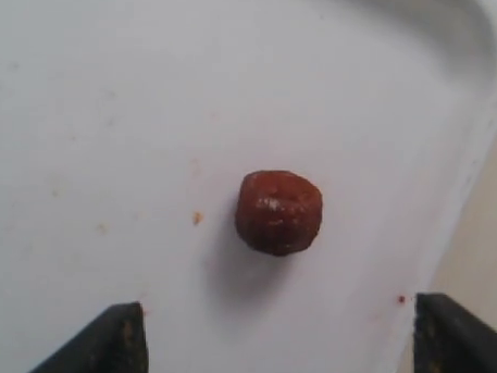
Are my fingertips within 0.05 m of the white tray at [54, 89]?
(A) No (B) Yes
A
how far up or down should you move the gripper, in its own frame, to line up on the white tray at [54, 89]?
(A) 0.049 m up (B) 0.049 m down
A
